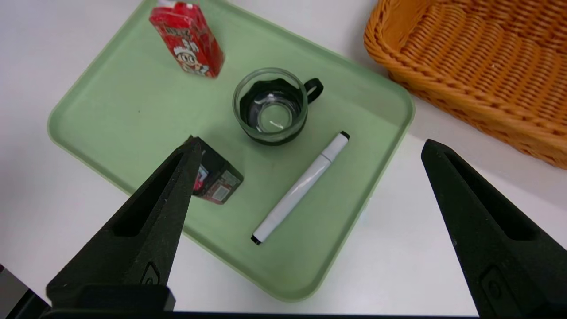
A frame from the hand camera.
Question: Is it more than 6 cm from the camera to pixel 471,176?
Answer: Yes

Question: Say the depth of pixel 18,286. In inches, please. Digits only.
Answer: 15.6

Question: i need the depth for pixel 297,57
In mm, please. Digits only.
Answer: 360

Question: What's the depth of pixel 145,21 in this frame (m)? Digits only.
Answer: 0.390

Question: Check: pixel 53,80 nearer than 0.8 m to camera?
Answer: Yes

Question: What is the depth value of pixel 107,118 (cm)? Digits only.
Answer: 35.6

